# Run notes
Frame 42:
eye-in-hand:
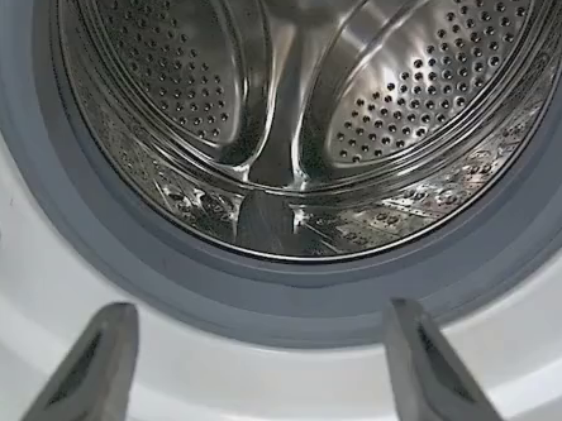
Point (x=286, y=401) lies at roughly 44 centimeters from the camera.
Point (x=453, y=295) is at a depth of 38 centimeters.
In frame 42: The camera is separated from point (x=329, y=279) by 45 centimeters.
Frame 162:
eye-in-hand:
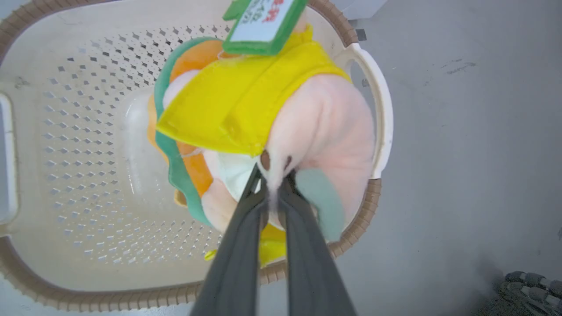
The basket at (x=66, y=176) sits 20 centimeters from the camera.
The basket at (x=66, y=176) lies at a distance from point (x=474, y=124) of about 60 centimeters.
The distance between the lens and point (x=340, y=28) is 20 centimeters.
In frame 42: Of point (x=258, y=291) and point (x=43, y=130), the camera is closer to point (x=43, y=130).
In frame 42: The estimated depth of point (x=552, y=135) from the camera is 36 centimeters.
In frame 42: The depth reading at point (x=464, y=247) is 40 centimeters.
